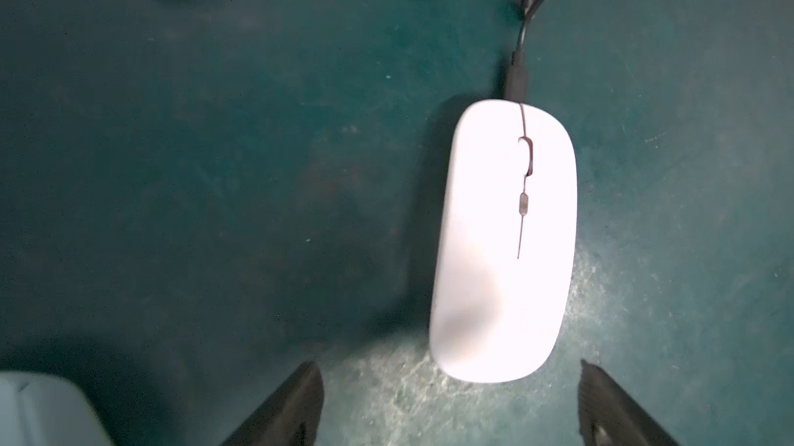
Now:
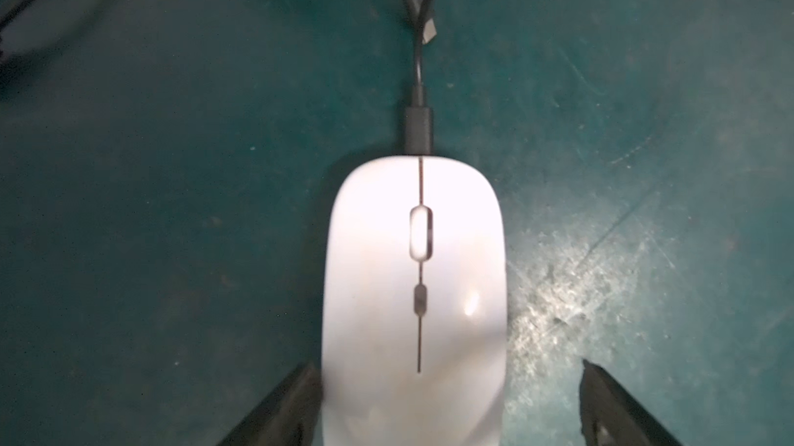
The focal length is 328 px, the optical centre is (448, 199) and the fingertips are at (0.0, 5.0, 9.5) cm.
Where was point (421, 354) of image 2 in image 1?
[522, 245]
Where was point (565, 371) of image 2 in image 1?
[598, 295]
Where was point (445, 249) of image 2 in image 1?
[540, 171]
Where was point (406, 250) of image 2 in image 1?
[513, 166]
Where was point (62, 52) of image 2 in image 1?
out of view
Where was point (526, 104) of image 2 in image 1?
[590, 85]
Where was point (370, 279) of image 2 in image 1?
[485, 184]
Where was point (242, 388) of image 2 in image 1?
[357, 269]
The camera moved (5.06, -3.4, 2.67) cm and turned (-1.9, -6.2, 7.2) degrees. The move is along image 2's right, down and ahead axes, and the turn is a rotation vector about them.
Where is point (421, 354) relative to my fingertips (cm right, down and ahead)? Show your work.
Match in image 1: (522, 245)
Lens distortion: small
Without the rotation = (522, 245) rotated by (1.9, 6.2, -7.2) degrees = (565, 223)
Shift in x = 565 - 421 = 144 px
Pixels from centre = 565 - 448 = 117 px
Depth = (focal length * move right - pixels from centre * move ahead) / shift = (328 * 5.06 - 117 * 2.67) / 144 = (1659.68 - 312.39) / 144 = 1347.29 / 144 = 9.4 cm
Right of the camera ≈ -0.8 cm
Down from the camera ≈ 4.2 cm
Offset = (right, down, depth) - fingertips = (-0.8, 4.2, 9.4) - (0.0, 5.0, 9.5) = (-0.8, -0.8, -0.1) cm
Between the fingers? yes
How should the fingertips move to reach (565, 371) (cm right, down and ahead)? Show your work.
Match in image 1: (598, 295)
Lens distortion: small
Without the rotation = (598, 295) rotated by (1.9, 6.2, -7.2) degrees = (653, 266)
Shift in y = 266 - 371 = -105 px
Pixels from centre = 266 - 199 = 67 px
Depth = (focal length * move down - pixels from centre * move ahead) / shift = (328 * (-3.4) - 67 * 2.67) / (-105) = (-1115.2 - 178.89) / (-105) = -1294.09 / (-105) = 12.3 cm
Right of the camera ≈ 4.4 cm
Down from the camera ≈ 6.1 cm
Offset = (right, down, depth) - fingertips = (4.4, 6.1, 12.3) - (0.0, 5.0, 9.5) = (4.4, 1.1, 2.8) cm
Between the fingers? no
